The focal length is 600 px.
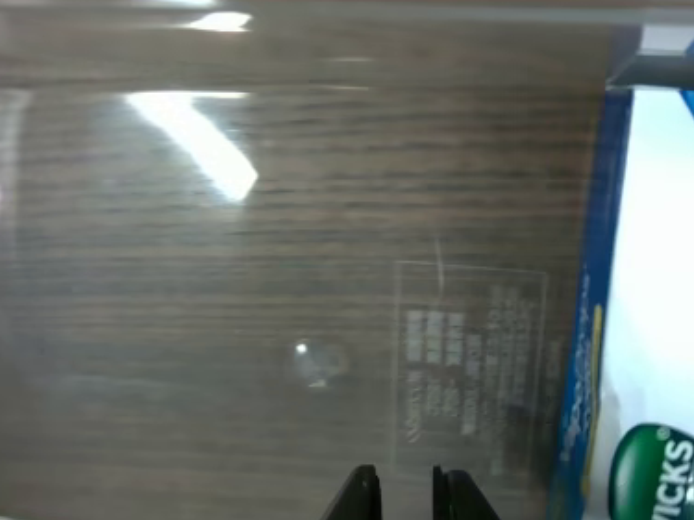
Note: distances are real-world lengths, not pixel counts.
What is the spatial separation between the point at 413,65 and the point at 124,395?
0.337ft

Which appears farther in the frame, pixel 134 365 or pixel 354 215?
pixel 134 365

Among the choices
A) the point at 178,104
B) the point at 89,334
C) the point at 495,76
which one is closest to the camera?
the point at 495,76

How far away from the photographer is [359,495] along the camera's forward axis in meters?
0.08

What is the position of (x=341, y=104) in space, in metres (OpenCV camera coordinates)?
(-0.001, -0.030, 0.119)

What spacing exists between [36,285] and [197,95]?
0.206 feet

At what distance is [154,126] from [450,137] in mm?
63

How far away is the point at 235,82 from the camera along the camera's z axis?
0.12 meters

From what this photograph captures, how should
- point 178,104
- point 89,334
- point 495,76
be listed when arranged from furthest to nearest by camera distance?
point 89,334 → point 178,104 → point 495,76

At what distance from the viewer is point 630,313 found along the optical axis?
7.5 cm

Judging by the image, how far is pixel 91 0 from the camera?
0.13 metres

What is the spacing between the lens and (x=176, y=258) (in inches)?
5.43

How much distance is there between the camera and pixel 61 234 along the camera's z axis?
145 millimetres

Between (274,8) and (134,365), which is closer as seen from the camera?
(274,8)

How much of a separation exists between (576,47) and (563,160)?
2.0 cm

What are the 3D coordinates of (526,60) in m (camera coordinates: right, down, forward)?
(0.033, -0.037, 0.107)

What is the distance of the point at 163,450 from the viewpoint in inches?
5.98

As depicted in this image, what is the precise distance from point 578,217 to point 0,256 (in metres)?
0.13

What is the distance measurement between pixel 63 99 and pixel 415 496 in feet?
0.38

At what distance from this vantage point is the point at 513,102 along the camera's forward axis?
109 millimetres

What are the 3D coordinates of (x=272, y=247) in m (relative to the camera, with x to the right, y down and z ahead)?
(-0.015, -0.003, 0.131)

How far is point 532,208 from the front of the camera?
11.2 centimetres

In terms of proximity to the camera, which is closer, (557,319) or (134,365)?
(557,319)
